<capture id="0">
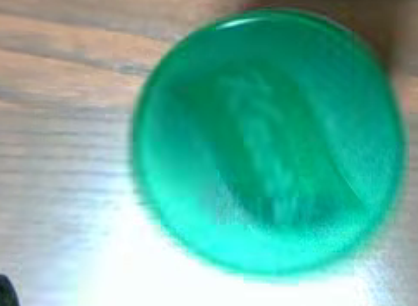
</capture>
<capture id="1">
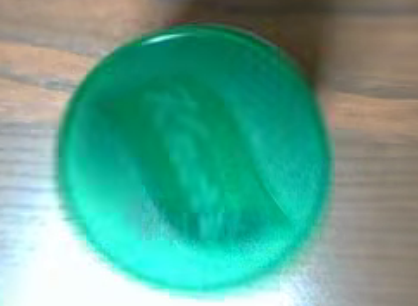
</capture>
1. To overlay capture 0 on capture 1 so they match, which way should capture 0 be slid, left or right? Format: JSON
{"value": "left"}
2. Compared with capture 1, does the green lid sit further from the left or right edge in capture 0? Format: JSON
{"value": "left"}
